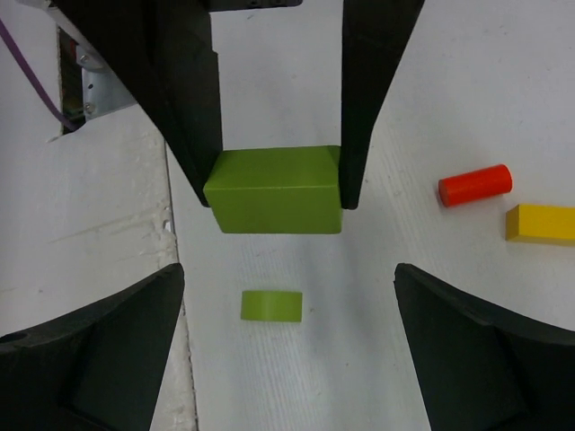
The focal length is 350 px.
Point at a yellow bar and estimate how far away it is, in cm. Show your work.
Position in the image: (532, 224)
Opposite edges: (539, 242), (542, 206)
Apparent size = sqrt((542 - 539)^2 + (242 - 206)^2) = 36 px
Real size ≈ 2.8 cm
Depth = focal length * real size / apparent size = 350 * 2.8 / 36 = 27.2 cm
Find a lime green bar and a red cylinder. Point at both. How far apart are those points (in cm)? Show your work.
Lime green bar: at (264, 305), depth ≈ 29.3 cm
Red cylinder: at (490, 181), depth ≈ 27.8 cm
Difference across the image ≈ 20.6 cm
Depth difference = 29.3 - 27.8 = 1.5 cm
Total distance = sqrt(difference across the image^2 + depth difference^2) = sqrt(20.6^2 + 1.5^2) = 20.7 cm
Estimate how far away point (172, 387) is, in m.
0.301
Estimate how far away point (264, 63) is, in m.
0.372
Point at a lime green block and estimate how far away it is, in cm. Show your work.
Position in the image: (270, 190)
Opposite edges: (206, 195), (338, 189)
Apparent size = sqrt((338 - 206)^2 + (195 - 189)^2) = 132 px
Real size ≈ 5.3 cm
Depth = focal length * real size / apparent size = 350 * 5.3 / 132 = 14.1 cm
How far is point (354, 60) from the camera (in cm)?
9.6
